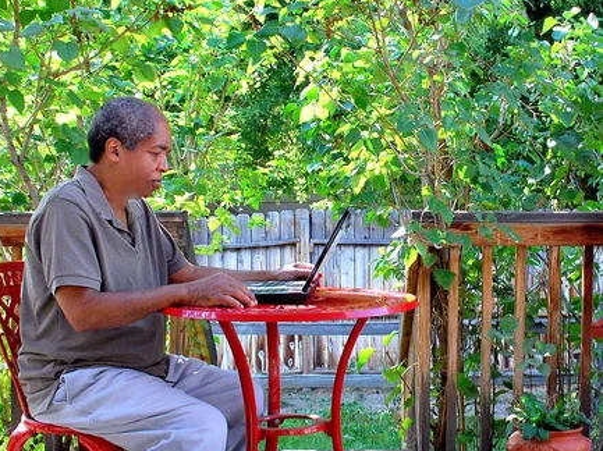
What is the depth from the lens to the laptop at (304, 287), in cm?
281.6
